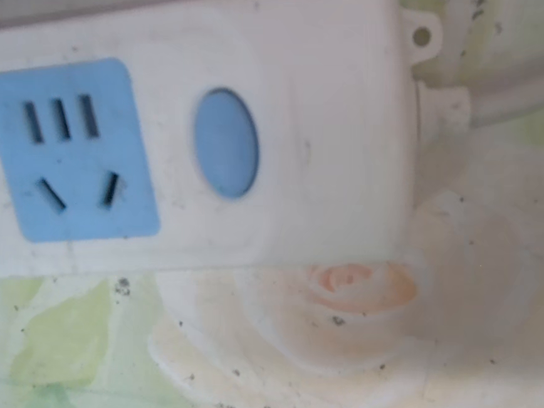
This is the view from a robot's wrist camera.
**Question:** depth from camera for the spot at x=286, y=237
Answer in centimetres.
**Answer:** It's roughly 9.0 cm from the lens.

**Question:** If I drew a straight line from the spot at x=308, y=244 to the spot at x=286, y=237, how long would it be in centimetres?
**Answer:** approx 0.5 cm

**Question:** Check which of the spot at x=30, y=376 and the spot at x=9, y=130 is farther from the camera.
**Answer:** The spot at x=30, y=376 is further.

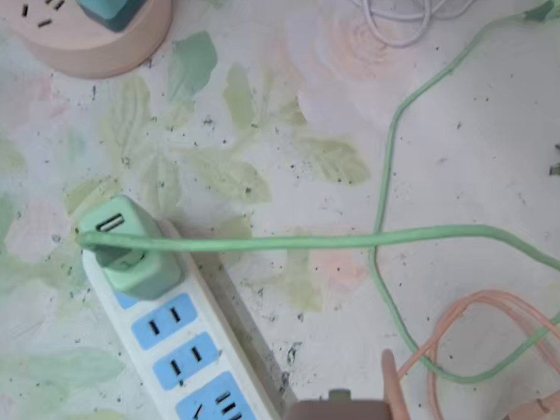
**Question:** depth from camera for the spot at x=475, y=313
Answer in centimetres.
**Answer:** It's roughly 26.9 cm from the lens.

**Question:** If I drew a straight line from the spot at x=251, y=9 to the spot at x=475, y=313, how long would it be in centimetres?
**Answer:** approx 26.0 cm

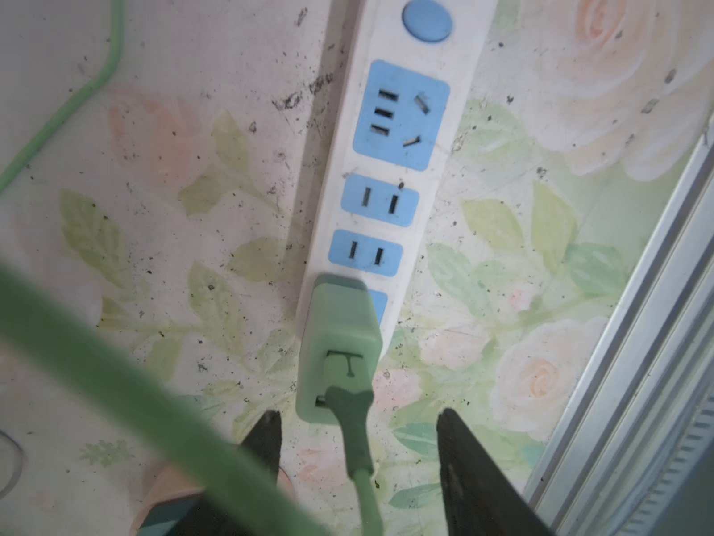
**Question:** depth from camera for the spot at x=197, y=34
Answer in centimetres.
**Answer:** It's roughly 13.7 cm from the lens.

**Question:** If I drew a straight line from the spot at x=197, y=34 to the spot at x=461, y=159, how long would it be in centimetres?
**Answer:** approx 13.8 cm

